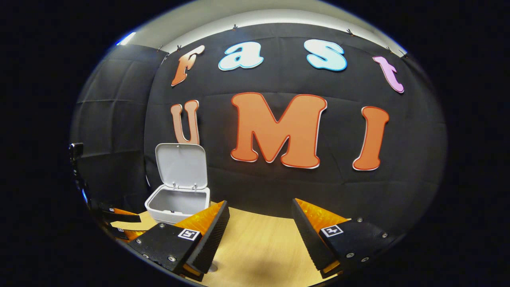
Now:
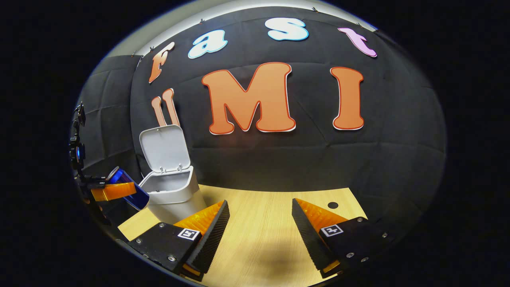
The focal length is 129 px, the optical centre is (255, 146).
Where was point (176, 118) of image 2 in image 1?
[196, 133]
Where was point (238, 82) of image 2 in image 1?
[271, 110]
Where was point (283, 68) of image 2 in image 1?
[319, 103]
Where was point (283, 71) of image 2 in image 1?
[319, 107]
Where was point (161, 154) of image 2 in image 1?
[177, 170]
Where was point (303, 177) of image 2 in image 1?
hidden
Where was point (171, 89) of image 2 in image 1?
[196, 101]
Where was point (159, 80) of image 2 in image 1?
[183, 86]
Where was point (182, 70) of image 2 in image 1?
[210, 81]
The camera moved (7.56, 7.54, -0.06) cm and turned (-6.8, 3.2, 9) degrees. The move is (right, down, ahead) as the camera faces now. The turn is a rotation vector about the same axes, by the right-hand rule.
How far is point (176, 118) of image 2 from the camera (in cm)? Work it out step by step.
Same point in image 1: (196, 133)
Lens distortion: too large to triangulate
Estimated depth ≈ 60.2 cm
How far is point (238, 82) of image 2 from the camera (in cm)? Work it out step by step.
Same point in image 1: (271, 110)
Lens distortion: too large to triangulate
Estimated depth ≈ 47.7 cm
